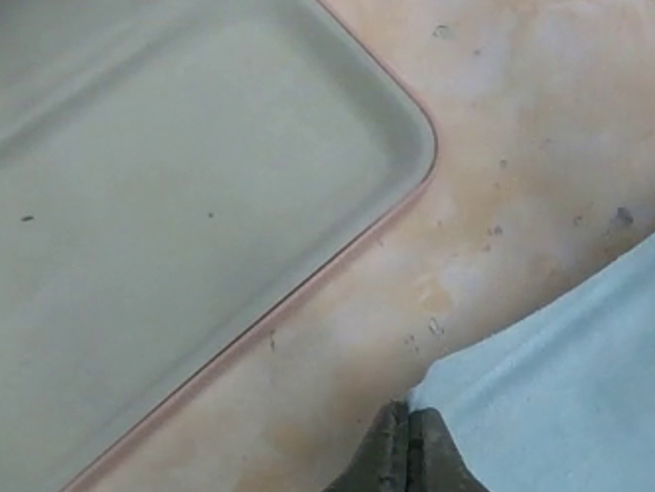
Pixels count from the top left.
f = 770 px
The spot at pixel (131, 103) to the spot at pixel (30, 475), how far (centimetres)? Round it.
Roughly 8 centimetres
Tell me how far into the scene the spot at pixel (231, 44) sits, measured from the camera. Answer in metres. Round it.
Roughly 0.19 metres
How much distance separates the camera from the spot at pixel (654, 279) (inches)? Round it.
Roughly 7 inches
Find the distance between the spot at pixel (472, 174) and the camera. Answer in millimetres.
Roughly 190 millimetres
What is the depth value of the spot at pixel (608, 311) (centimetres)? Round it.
Roughly 17 centimetres
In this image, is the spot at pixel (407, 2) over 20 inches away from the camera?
No
